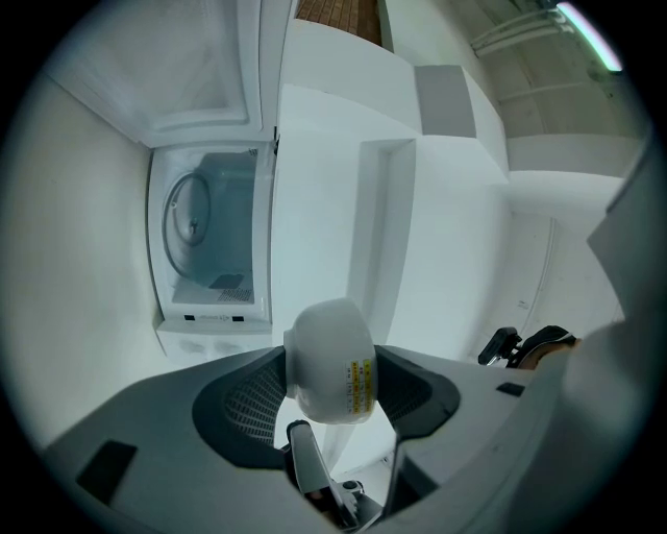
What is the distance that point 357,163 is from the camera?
22.03 inches

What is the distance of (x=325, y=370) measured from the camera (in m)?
0.075

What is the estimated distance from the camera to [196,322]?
23.5cm

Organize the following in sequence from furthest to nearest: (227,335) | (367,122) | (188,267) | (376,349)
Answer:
(367,122)
(188,267)
(227,335)
(376,349)

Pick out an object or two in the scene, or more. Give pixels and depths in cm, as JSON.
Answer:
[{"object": "yellow sticker", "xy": [361, 385], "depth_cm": 7.3}]

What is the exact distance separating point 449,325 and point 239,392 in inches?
48.81

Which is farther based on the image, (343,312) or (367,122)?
(367,122)

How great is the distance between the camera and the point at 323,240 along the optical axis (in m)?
0.597

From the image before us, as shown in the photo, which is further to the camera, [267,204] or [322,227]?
[322,227]

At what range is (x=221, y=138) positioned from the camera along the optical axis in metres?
0.172

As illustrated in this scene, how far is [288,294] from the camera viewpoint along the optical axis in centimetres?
60.2

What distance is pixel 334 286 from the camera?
0.665m

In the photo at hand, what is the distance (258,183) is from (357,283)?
574mm

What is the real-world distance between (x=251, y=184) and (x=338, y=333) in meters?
0.514

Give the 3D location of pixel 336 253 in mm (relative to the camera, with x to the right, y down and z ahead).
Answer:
(14, -53, 630)

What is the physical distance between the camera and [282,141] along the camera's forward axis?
448mm

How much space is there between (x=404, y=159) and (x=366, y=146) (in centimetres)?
16.5

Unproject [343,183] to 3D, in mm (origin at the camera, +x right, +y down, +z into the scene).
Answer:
(41, -325, 563)
